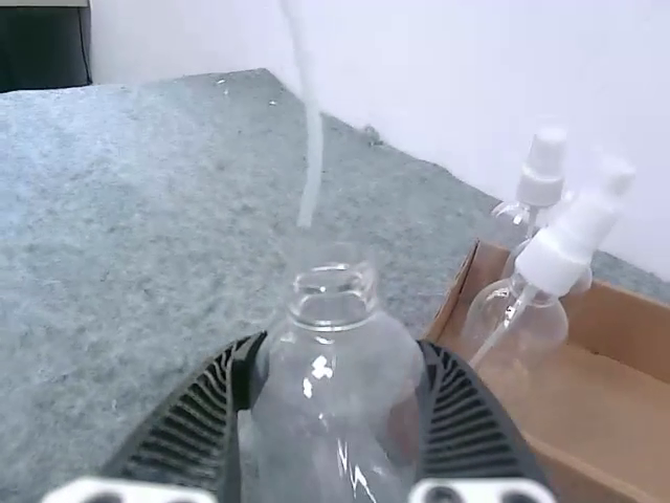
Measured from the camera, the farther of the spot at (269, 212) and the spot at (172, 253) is the spot at (269, 212).
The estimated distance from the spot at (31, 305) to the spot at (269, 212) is 6.6 inches.
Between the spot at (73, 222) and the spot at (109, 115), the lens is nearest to the spot at (73, 222).
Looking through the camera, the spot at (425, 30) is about 19.4 inches away.
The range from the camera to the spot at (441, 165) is 20.8 inches.
